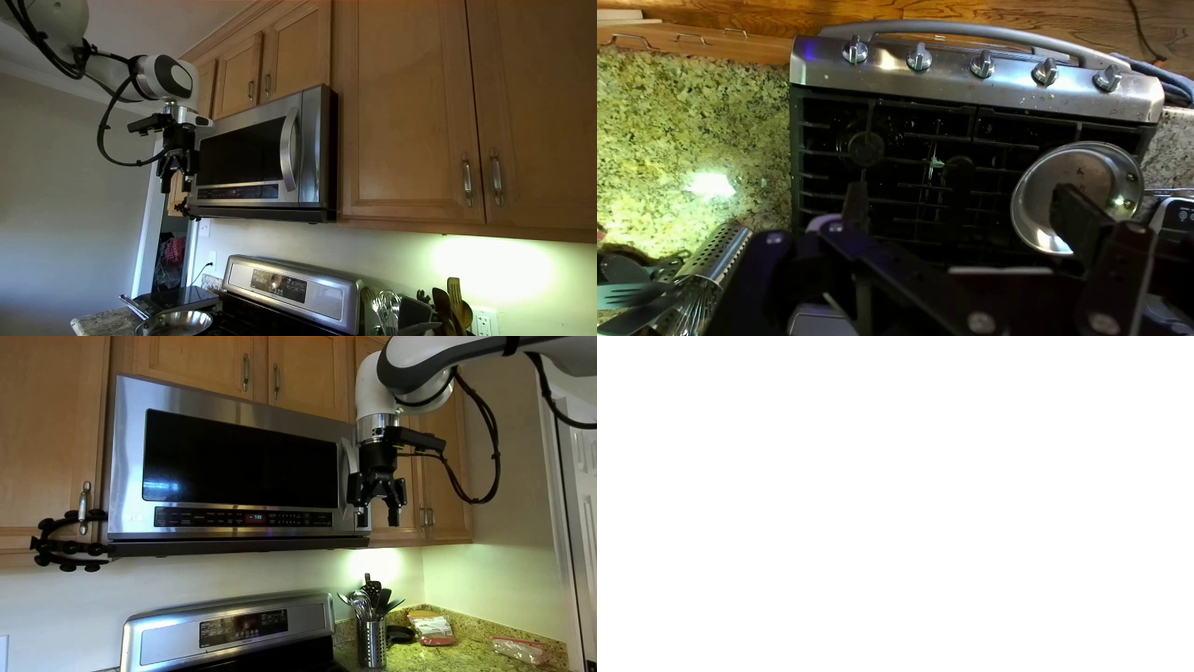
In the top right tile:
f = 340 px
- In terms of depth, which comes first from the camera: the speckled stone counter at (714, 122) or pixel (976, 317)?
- pixel (976, 317)
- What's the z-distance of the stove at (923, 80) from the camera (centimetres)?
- 66.1 centimetres
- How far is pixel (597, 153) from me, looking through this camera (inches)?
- 29.4 inches
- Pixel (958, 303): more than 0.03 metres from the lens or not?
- yes
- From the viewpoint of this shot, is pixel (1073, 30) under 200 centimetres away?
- yes
